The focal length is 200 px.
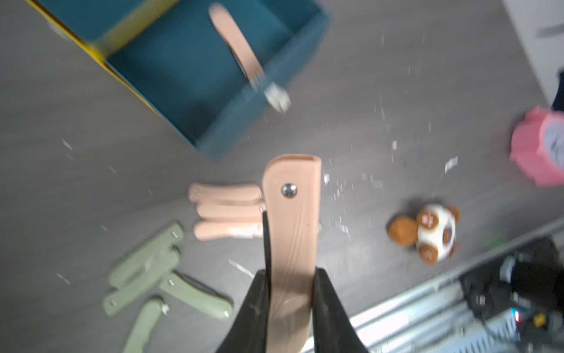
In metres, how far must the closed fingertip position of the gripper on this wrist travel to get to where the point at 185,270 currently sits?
0.236

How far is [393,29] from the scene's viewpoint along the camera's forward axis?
0.392 m

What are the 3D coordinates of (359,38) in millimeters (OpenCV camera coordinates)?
(138, -235, 376)

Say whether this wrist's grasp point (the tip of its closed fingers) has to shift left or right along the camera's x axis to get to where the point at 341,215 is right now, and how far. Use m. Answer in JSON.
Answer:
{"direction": "right", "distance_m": 0.086}

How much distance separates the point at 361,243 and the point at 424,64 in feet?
1.148

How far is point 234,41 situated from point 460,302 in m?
0.498

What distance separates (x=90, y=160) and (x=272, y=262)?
1.091 ft

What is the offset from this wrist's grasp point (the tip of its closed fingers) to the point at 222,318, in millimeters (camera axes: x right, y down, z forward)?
(-88, 138, 171)

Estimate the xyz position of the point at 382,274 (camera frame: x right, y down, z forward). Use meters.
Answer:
(0.151, 0.154, 0.311)

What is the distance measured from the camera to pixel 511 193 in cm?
37.3

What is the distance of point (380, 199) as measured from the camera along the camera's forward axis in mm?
330

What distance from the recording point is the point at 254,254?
28.6cm

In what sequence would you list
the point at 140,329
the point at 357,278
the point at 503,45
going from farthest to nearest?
the point at 503,45 > the point at 357,278 > the point at 140,329

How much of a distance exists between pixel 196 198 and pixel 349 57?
1.142ft

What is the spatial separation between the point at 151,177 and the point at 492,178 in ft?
1.933

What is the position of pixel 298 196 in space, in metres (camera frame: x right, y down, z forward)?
(0.004, 0.009, 0.074)

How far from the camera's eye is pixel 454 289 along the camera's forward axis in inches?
12.77

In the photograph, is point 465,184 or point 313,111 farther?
point 465,184

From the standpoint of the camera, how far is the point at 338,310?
0.067m

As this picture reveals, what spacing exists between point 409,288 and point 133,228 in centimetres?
41.9

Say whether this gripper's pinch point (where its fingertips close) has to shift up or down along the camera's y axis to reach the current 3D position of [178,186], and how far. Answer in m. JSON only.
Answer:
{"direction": "up", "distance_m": 0.028}

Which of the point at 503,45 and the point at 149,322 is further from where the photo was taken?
the point at 503,45

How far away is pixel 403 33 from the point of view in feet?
1.295

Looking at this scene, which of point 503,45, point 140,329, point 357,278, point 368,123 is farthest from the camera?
point 503,45

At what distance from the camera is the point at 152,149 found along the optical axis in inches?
11.32

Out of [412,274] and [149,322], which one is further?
[412,274]

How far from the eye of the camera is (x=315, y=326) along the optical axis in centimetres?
7.4
